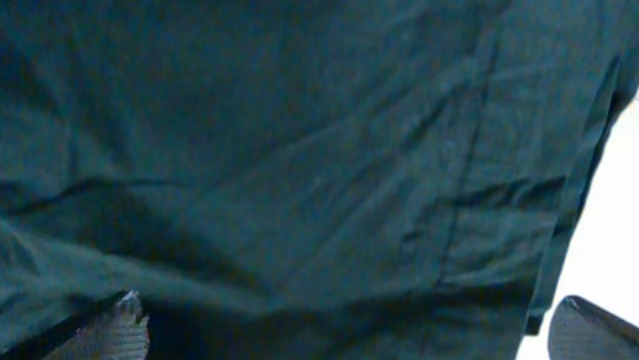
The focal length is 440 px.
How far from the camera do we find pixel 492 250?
0.751 feet

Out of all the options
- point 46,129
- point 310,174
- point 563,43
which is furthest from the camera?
point 46,129

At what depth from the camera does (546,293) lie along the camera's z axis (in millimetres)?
230

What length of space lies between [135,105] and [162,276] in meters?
0.106

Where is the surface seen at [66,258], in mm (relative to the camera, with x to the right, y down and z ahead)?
(-157, 49, 283)

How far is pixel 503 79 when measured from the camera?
0.196 meters

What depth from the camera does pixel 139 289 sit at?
0.283m

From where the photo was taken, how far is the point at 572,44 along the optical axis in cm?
18.3

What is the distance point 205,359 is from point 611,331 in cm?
26.4

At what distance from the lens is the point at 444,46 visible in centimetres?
19.8

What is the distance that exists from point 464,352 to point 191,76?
218 millimetres

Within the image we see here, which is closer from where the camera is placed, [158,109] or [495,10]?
[495,10]

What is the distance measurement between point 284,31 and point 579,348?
182 mm

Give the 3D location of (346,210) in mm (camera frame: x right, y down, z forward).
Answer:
(16, 17, 244)

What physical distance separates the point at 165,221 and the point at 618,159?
0.246 meters

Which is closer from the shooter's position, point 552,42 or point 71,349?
point 71,349

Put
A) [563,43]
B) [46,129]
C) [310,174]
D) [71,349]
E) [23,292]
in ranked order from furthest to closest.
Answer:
1. [23,292]
2. [46,129]
3. [310,174]
4. [563,43]
5. [71,349]

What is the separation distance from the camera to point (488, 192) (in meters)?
0.218

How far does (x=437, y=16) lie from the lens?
0.638 feet

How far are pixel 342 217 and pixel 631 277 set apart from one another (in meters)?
0.153

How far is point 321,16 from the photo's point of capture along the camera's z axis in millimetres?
208

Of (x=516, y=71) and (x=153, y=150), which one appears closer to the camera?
(x=516, y=71)

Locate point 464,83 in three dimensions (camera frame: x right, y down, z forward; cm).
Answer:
(7.0, -4.6, 20.2)
